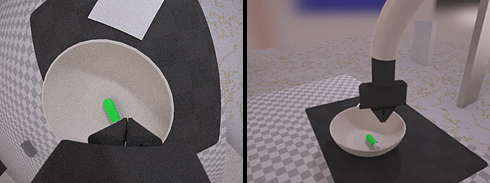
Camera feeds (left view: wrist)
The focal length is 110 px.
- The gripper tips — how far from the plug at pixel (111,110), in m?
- 0.054 m
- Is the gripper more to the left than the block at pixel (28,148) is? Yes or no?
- No
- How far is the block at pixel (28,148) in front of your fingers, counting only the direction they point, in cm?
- 3.0 cm
